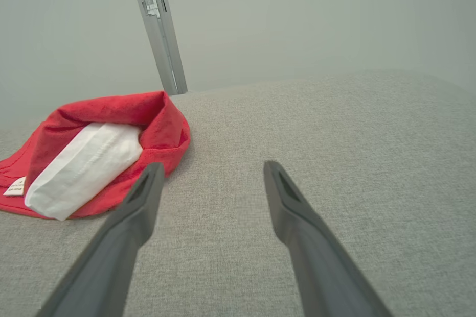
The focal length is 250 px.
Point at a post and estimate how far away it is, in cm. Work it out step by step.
Position in the image: (158, 27)
Edges: (147, 31), (172, 25)
Size in pixels = sqrt((172 - 147)^2 + (31 - 25)^2) = 26 px
Real size: about 6.9 cm
Depth = focal length * real size / size in pixels = 250 * 6.9 / 26 = 66.3 cm
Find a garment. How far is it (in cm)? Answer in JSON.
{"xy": [108, 112], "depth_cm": 21.7}
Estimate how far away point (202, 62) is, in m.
0.69
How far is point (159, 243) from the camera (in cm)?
19.9
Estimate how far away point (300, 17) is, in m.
0.62
